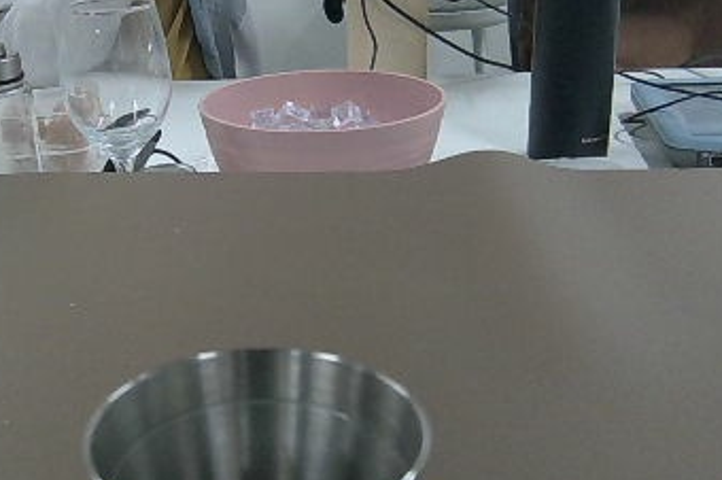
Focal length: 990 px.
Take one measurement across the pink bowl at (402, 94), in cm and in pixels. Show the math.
Physical size ≈ 17.8 cm
Opposite edges: (202, 121), (440, 121)
Size in pixels = 440 - 202 = 238 px
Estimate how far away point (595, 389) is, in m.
0.35
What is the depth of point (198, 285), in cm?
45.5
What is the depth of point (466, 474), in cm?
31.2
